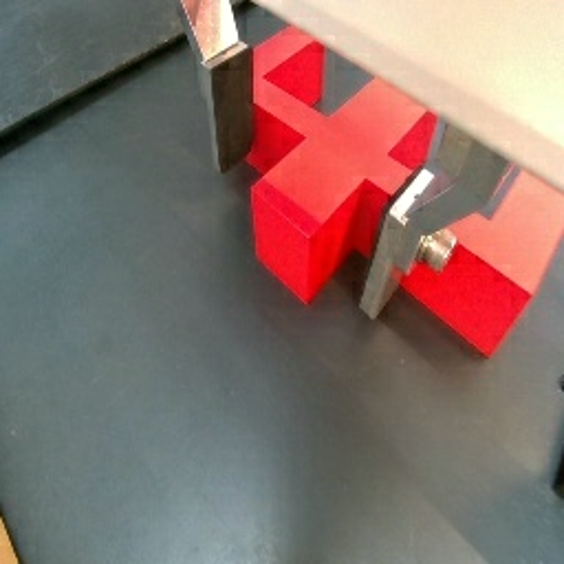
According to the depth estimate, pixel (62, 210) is 17.5cm from the camera.
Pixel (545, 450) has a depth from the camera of 11.3cm.
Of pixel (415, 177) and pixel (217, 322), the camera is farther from pixel (217, 322).
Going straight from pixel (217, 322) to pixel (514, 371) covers 11.3cm.
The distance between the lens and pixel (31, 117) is 20.4cm.
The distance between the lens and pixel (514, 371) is 12.6cm.
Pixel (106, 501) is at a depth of 10.9cm.
